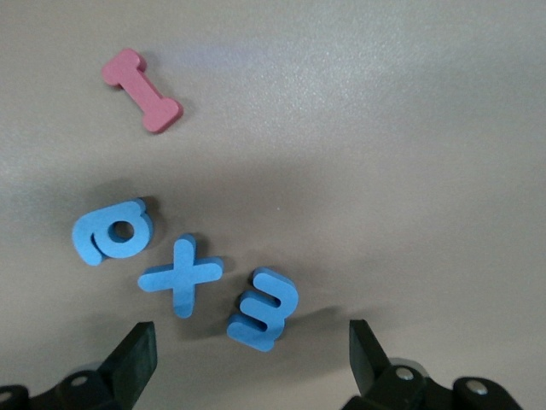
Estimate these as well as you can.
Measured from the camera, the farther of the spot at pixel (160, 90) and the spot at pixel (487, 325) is the spot at pixel (487, 325).
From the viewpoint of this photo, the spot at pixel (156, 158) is 145 millimeters away.
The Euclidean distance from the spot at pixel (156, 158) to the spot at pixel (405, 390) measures 128 millimeters.
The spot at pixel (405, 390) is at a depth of 96 millimeters.
